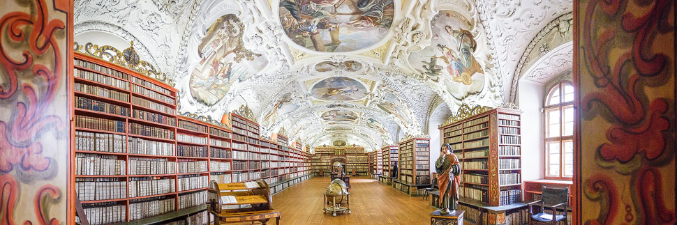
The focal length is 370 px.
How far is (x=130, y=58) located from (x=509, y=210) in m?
8.18

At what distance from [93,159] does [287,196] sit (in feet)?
36.4

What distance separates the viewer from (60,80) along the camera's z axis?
1774 mm

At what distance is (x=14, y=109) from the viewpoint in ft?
5.29

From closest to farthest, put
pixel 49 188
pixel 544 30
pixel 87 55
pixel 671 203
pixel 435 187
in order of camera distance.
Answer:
pixel 671 203 < pixel 49 188 < pixel 87 55 < pixel 544 30 < pixel 435 187

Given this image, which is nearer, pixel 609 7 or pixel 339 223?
pixel 609 7

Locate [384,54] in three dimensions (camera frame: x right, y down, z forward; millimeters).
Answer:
(1362, -1726, 11086)

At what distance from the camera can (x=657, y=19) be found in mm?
1454

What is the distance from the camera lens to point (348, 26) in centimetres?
920

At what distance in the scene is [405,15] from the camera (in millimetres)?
8328

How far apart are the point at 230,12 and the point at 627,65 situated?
728 cm

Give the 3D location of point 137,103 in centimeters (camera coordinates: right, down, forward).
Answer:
(-346, -16, 639)

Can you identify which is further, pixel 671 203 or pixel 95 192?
pixel 95 192

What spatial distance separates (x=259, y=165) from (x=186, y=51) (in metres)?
8.53

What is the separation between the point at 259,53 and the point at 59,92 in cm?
858

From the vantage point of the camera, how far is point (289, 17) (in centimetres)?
859

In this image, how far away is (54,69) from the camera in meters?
1.76

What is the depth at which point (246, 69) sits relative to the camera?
35.1 ft

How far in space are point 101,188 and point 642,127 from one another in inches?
253

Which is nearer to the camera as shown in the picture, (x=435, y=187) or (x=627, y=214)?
(x=627, y=214)

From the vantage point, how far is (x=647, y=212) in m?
1.49

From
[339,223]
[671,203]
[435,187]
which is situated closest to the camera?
[671,203]

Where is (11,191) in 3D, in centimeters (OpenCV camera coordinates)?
(-140, 34, 159)
